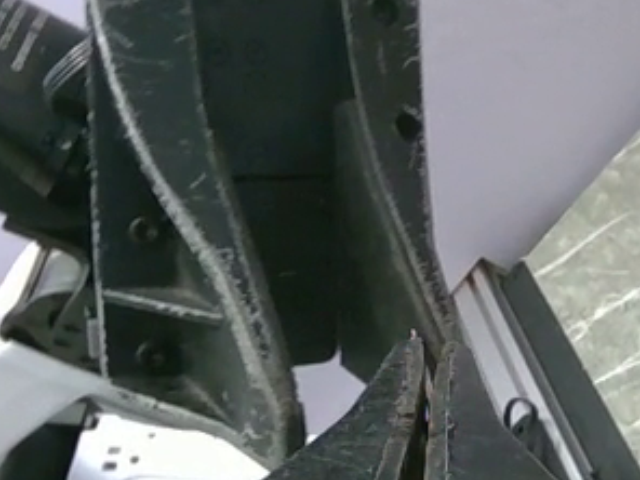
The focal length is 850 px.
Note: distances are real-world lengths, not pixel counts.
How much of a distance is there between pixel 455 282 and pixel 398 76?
2.075 feet

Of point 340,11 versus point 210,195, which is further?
point 340,11

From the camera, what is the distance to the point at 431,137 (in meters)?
0.738

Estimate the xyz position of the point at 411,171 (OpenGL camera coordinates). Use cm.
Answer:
(2.2, 1.6, -20.0)

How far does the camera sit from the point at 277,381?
15.6 centimetres

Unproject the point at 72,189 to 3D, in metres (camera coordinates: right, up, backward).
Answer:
(-0.080, 0.017, -0.298)

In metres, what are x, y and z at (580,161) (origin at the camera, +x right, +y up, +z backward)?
(0.240, 0.073, -0.761)

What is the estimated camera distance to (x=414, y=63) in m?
0.216

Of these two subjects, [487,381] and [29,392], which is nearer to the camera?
[29,392]

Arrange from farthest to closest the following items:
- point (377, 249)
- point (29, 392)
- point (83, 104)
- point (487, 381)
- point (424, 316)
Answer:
point (487, 381)
point (29, 392)
point (83, 104)
point (377, 249)
point (424, 316)

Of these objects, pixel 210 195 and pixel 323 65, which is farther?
pixel 323 65

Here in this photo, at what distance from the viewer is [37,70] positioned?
10.91 inches

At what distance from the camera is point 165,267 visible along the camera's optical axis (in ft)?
0.688

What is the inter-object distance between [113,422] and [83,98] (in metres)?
0.315

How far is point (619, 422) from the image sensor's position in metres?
0.580

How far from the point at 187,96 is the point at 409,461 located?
0.119 metres

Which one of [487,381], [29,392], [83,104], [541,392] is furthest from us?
[487,381]

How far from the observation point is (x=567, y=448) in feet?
2.024

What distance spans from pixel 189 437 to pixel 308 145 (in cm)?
35.4

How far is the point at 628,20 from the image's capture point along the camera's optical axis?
693 mm

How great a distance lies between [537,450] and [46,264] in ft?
1.369

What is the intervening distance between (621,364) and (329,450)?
559 mm

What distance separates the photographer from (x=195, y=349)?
0.203 metres
